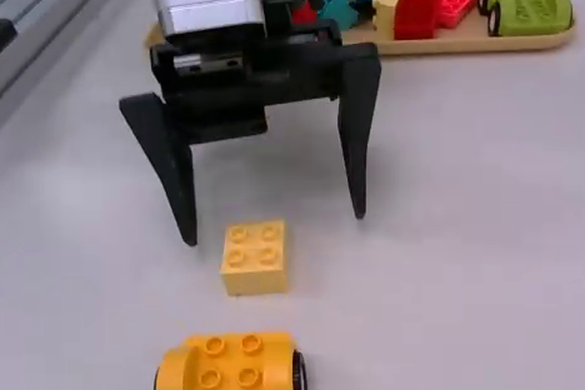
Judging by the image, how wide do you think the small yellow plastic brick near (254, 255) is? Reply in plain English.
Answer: I'd estimate 31 millimetres.
